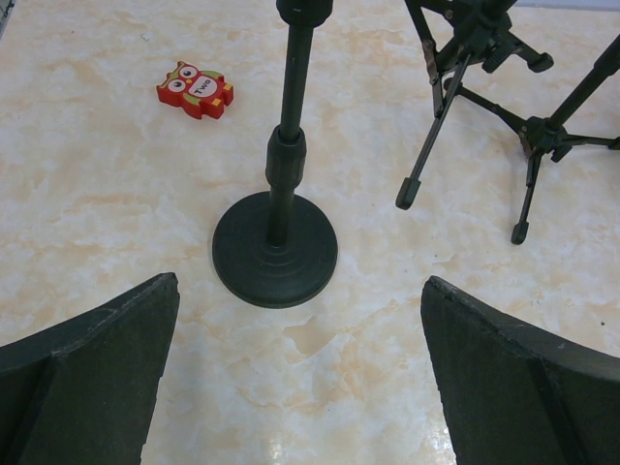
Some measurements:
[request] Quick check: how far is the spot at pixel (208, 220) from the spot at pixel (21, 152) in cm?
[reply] 20
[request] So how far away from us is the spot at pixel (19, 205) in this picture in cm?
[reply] 36
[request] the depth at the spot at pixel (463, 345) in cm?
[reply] 11
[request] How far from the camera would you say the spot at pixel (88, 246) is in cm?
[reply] 36
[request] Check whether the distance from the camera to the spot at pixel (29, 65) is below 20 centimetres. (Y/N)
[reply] N
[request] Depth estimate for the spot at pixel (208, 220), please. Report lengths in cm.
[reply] 38
